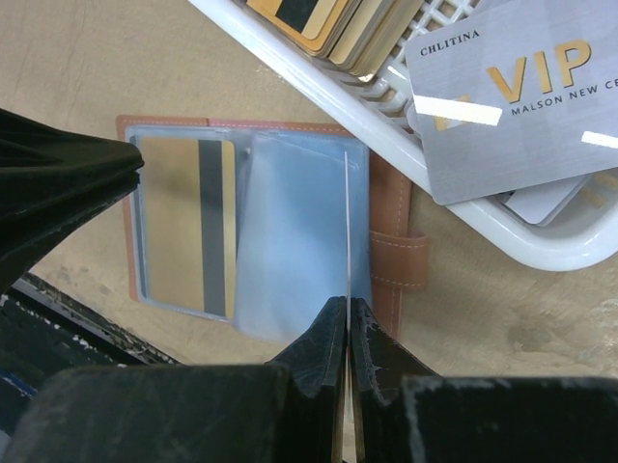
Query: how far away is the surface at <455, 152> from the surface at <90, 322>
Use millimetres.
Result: I get 258mm.
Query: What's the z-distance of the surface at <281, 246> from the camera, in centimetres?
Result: Roughly 19.2cm from the viewpoint.
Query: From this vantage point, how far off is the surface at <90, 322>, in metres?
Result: 0.284m from the camera.
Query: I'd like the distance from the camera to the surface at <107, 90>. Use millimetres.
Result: 238mm, roughly.
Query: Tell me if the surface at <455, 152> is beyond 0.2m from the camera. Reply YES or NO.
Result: NO
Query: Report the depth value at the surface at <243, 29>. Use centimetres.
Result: 14.7cm, roughly.
